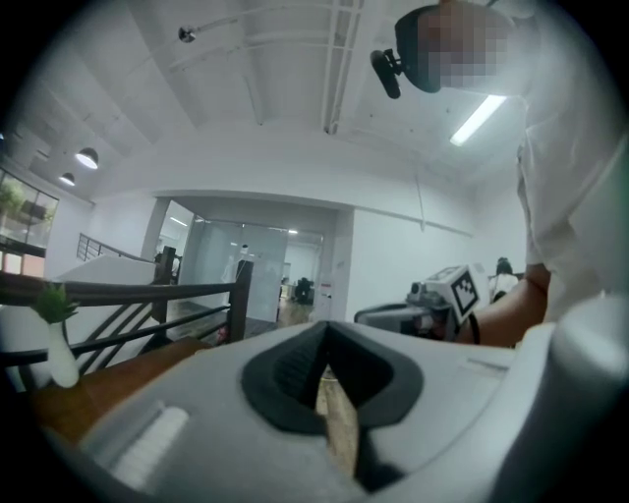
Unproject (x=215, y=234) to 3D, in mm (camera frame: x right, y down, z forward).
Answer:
(-2874, -439, 3634)

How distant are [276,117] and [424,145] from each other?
8.182ft

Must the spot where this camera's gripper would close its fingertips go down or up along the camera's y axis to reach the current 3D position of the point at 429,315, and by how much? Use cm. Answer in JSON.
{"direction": "down", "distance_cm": 3.5}

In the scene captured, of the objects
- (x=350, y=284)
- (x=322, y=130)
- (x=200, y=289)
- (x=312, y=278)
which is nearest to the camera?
(x=200, y=289)

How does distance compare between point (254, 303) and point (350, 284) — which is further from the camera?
point (254, 303)

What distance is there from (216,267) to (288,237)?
83.78 inches

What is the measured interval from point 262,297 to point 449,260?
394.3cm

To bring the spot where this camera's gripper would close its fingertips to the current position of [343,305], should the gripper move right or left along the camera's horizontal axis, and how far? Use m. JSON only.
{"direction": "right", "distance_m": 0.307}

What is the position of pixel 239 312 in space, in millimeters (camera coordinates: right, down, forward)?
(-931, 737, 1536)

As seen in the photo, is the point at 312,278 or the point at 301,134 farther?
the point at 312,278

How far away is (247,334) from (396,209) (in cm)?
322.7

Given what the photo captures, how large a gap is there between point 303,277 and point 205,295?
3.314m

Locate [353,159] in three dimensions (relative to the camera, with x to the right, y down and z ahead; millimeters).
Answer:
(505, -1335, 1958)

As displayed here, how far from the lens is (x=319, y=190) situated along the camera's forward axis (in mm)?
1827

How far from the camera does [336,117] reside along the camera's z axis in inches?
66.59

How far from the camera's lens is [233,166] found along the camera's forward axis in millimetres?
1810

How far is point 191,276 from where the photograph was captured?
319.7 centimetres

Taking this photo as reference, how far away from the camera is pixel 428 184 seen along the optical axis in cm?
201.2

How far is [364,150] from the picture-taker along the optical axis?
200.9 cm

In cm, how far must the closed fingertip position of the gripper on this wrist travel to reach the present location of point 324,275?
300.4

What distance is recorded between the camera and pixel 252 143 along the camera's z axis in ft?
6.227

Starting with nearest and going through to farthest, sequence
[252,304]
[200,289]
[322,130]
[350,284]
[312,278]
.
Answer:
[200,289] < [350,284] < [322,130] < [252,304] < [312,278]

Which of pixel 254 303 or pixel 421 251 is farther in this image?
pixel 254 303

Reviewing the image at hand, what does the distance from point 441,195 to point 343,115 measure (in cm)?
202.8

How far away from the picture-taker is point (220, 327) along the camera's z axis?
3.833 ft

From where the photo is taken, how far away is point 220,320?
8.344ft

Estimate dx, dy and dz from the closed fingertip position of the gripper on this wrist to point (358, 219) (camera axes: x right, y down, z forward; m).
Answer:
(0.498, -0.448, 1.746)
